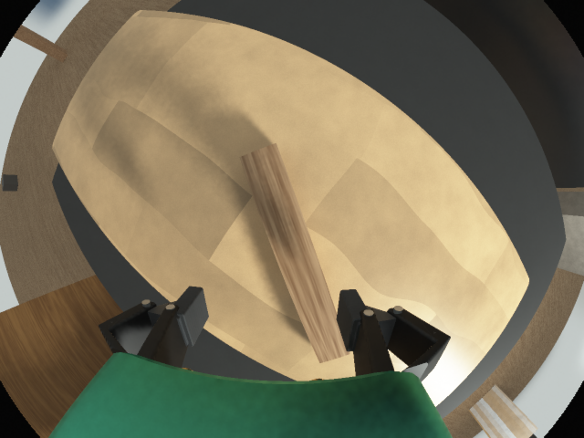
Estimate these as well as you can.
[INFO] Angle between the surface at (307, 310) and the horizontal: 0 deg
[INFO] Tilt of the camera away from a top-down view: 4 deg
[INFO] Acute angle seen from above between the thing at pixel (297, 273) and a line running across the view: 70 deg
